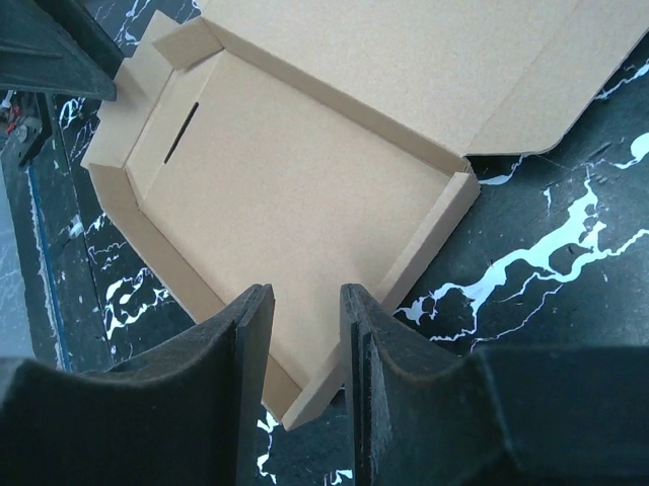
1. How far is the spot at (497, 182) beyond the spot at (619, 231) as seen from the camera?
~2.4 cm.
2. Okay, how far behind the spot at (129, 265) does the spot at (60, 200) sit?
~7.9 cm.
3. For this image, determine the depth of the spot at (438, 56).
~17.7 cm.
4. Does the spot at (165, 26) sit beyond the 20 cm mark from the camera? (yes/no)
Yes.
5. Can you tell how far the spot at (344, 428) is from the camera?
~19.9 cm.
